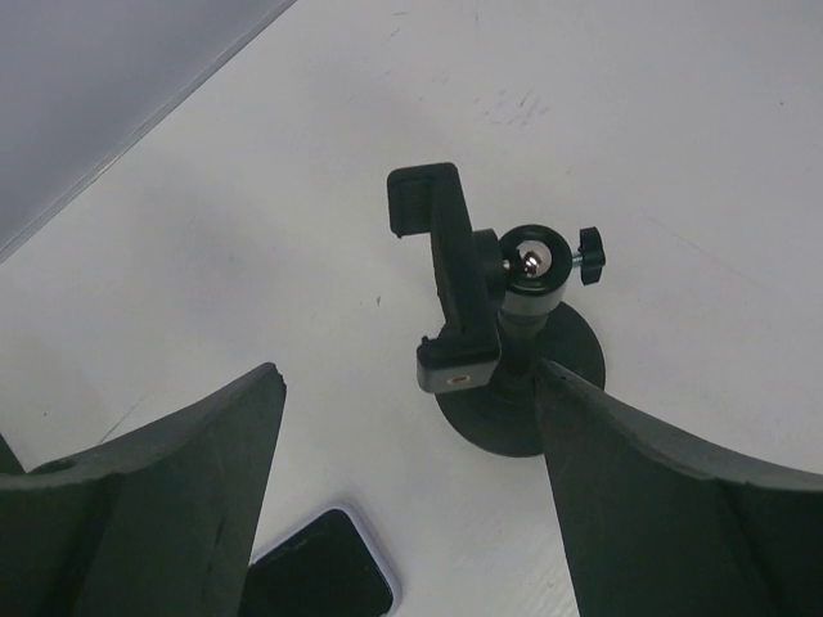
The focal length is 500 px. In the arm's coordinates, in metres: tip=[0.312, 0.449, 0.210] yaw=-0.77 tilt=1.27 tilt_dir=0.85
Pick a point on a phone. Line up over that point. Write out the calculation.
Phone: pixel (329, 571)
Where the gripper would land: (412, 380)
Offset right in the image ≈ -0.082 m
Offset up in the image ≈ -0.071 m
Image right, in the arm's axes = (cos(yaw), sin(yaw)) = (cos(-0.77), sin(-0.77)) = (0.718, -0.696)
Image up, in the arm's axes = (-sin(yaw), cos(yaw)) = (0.696, 0.718)
Move = offset right · image right + offset up · image up = -0.082 · (0.718, -0.696) + (-0.071) · (0.696, 0.718) = (-0.108, 0.006) m
New position = tip + move = (0.312, 0.449) + (-0.108, 0.006) = (0.204, 0.455) m
Length of the move = √((-0.108)² + 0.006²) = 0.108 m
Lined up before the move (within 0.02 m)? 0.108 ≥ 0.02, so no
